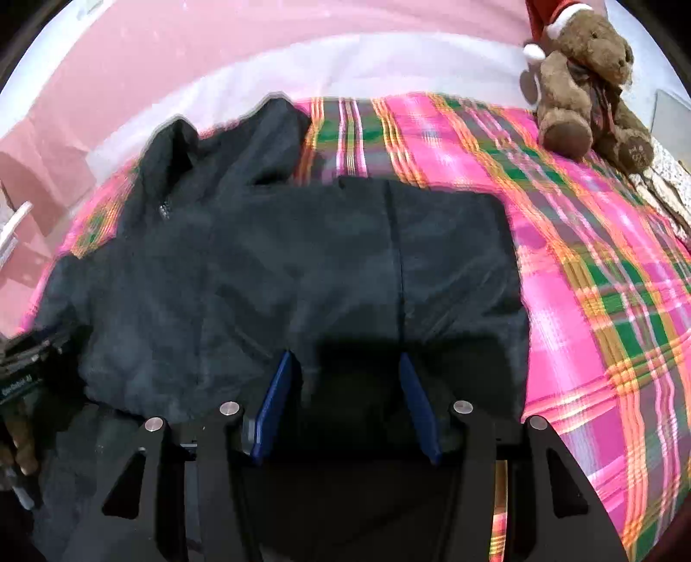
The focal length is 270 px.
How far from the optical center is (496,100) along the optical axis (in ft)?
1.474

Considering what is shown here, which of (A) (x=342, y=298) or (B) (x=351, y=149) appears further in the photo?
(B) (x=351, y=149)

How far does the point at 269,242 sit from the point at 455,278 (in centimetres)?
9.0

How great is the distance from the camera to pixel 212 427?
6.2 cm

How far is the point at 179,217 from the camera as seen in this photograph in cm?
13.5

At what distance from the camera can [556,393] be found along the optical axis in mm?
119

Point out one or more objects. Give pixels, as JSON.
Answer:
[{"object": "teddy bear", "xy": [587, 87]}, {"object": "bed", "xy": [582, 281]}]

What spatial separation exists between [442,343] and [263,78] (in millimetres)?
664

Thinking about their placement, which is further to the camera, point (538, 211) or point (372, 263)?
point (538, 211)

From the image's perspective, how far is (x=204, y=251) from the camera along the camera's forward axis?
12.7 centimetres

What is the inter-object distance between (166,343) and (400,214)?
139 millimetres

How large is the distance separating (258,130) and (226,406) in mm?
260

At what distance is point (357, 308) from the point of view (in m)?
0.115

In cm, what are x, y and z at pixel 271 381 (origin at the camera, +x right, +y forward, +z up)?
(-2.5, 8.8, -3.2)

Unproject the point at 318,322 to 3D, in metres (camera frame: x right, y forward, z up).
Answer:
(-0.011, 0.115, -0.014)

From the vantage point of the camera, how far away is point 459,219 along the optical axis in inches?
5.06

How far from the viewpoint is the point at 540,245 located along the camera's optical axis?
196 mm
